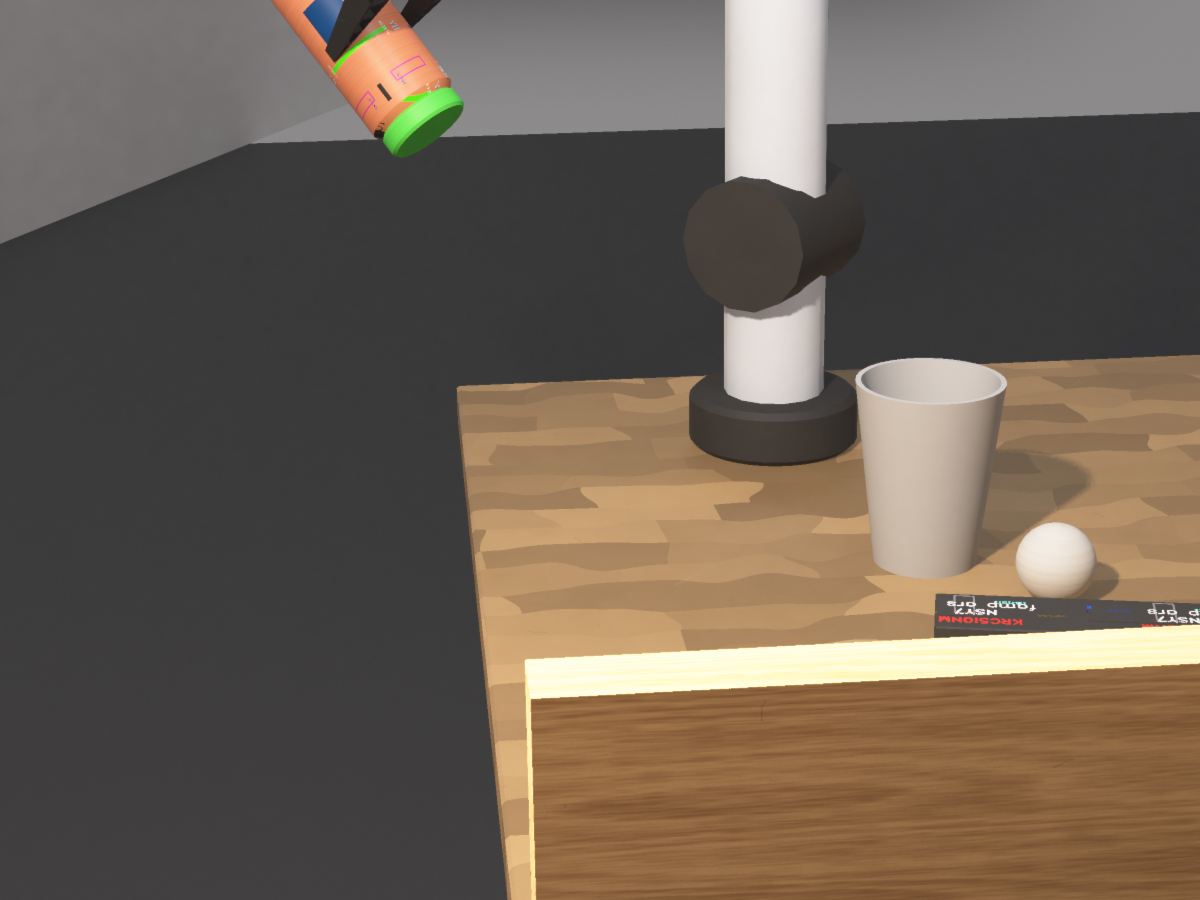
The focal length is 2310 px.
### What is the longest measurement of the cup? I need it in cm. Roughly is fine. Write numbers in words.
Thirteen centimetres

### Grasp planning: width of the cup? I need it in cm. Roughly is fine. Write numbers in words.
Seven centimetres

### Give the depth of the jar relative to the camera. I need it in cm. Roughly is fine. Write numbers in words.
One hundred fifty-three centimetres

### Quick check: how far is the cup seen at (928, 461) from the jar seen at (381, 74)? I need it in cm. Roughly is fine. Write numbers in words.
Fifty centimetres

